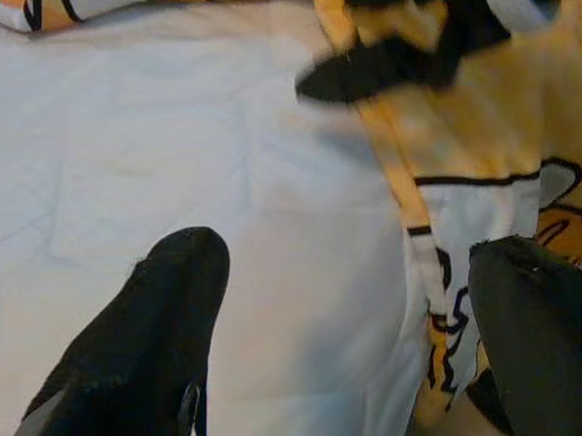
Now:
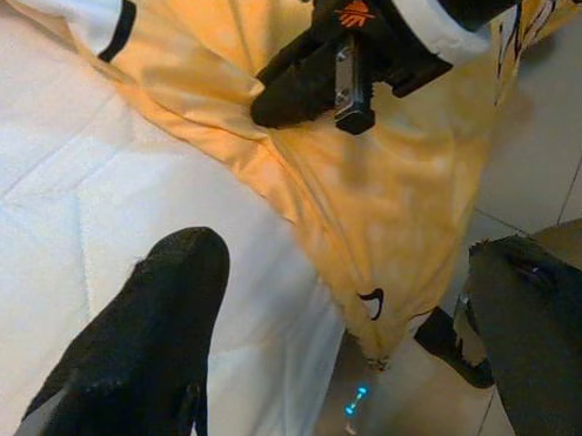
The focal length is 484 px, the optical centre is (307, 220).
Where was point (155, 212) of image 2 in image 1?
[265, 267]
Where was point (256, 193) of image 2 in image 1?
[349, 257]
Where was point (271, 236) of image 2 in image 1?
[359, 295]
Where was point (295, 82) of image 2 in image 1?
moved
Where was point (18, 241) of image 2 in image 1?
hidden
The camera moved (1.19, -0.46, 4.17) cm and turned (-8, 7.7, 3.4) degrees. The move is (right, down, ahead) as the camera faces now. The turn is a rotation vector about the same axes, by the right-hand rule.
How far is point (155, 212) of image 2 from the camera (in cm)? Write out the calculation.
Match in image 1: (265, 267)
Lens distortion: small
Without the rotation = (265, 267) rotated by (8, -7.7, -3.4) degrees = (199, 204)
Disparity in x = 199 - 155 = 44 px
Pixels from centre = 199 - 307 = -108 px
Depth = (focal length * move right - pixels from centre * move ahead) / disparity = (484 * 1.19 - (-108) * 4.17) / 44 = (575.96 - (-450.36)) / 44 = 1026.32 / 44 = 23.3 cm
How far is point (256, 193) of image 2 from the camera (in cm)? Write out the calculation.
Match in image 1: (349, 257)
Lens distortion: small
Without the rotation = (349, 257) rotated by (8, -7.7, -3.4) degrees = (284, 189)
Disparity in x = 284 - 256 = 28 px
Pixels from centre = 284 - 307 = -23 px
Depth = (focal length * move right - pixels from centre * move ahead) / disparity = (484 * 1.19 - (-23) * 4.17) / 28 = (575.96 - (-95.91)) / 28 = 671.87 / 28 = 24.0 cm
